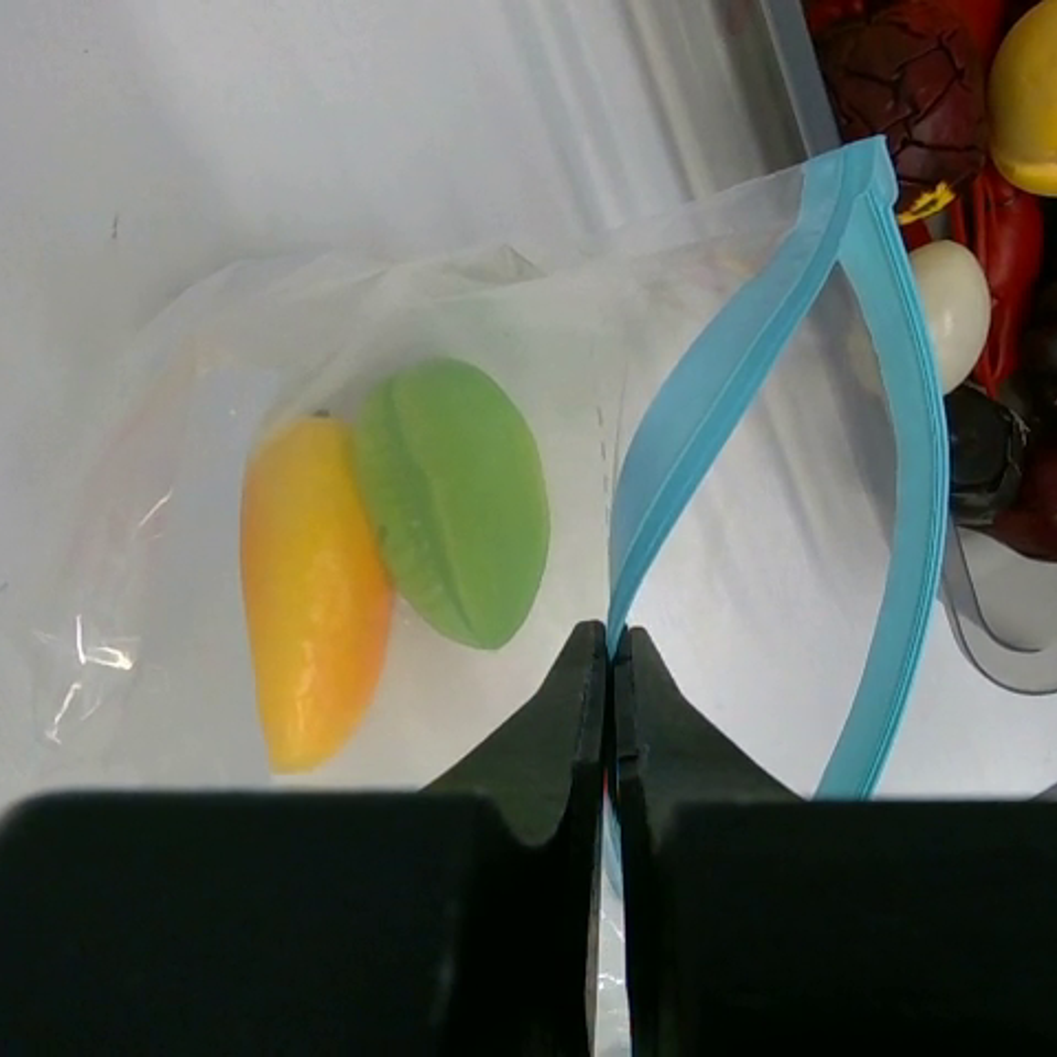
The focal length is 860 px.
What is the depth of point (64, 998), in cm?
2.8
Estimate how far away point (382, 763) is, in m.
0.34
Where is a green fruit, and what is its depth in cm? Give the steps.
Location: (452, 485)
Edges: (414, 366), (506, 642)
Size in the image = √((506 - 414)² + (642 - 366)²) = 291 px
Real size ≈ 10.2 cm
Depth = focal length · real size / size in the image = 860 · 10.2 / 291 = 30.1 cm
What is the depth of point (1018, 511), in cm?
35.4
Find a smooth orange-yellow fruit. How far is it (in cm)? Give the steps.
Location: (313, 573)
Edges: (295, 424), (338, 750)
Size in the image = √((338 - 295)² + (750 - 424)²) = 329 px
Real size ≈ 11.2 cm
Depth = focal length · real size / size in the image = 860 · 11.2 / 329 = 29.3 cm
